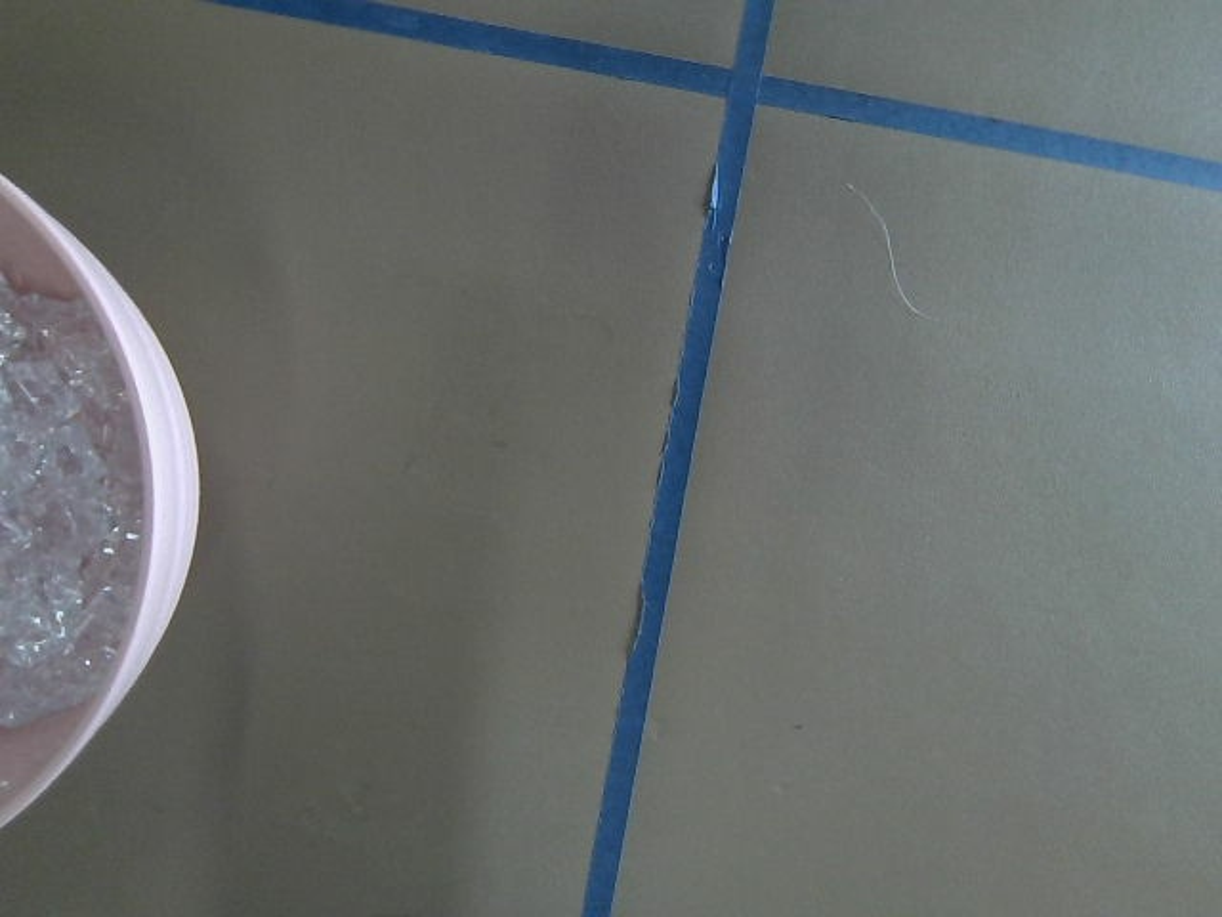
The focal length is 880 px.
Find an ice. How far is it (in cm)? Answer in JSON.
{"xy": [69, 447], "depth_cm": 27.1}
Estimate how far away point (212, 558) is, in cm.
31.0
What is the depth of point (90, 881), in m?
0.31
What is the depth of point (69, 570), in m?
0.27
